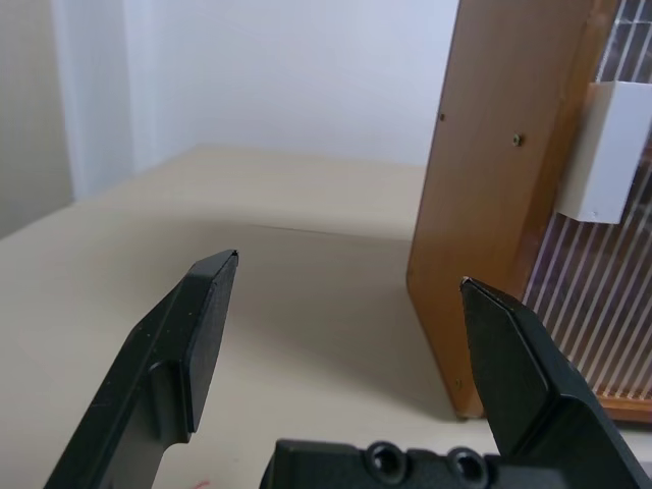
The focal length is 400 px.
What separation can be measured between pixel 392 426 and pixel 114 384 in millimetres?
160

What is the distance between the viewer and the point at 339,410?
7.84 inches

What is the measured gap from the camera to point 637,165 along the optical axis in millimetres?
147

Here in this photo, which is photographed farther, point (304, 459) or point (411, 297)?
point (411, 297)

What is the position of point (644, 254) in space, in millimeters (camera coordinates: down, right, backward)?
(3, 134, -166)

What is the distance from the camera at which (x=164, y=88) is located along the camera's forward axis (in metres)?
0.69

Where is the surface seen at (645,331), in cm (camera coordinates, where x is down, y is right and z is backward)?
(3.9, 14.8, -18.2)

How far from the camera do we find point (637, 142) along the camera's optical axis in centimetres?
13.5

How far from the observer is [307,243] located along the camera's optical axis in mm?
373

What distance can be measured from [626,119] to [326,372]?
175 millimetres

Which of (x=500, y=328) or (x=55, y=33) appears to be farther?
(x=55, y=33)

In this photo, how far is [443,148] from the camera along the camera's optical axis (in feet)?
0.85

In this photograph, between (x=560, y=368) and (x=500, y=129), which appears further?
(x=500, y=129)

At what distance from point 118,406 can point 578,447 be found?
0.07 metres

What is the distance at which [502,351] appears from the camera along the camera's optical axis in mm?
85

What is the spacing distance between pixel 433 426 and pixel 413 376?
35mm

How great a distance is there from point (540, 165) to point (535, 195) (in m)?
0.01

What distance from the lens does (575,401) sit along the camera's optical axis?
6.7cm

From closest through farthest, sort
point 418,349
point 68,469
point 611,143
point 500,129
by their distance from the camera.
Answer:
point 68,469 → point 611,143 → point 500,129 → point 418,349

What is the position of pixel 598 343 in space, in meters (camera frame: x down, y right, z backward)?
(0.045, 0.127, -0.185)

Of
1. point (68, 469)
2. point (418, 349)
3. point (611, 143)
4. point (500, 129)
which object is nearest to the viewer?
point (68, 469)

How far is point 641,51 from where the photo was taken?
13.3 cm

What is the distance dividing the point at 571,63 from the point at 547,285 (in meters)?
0.09
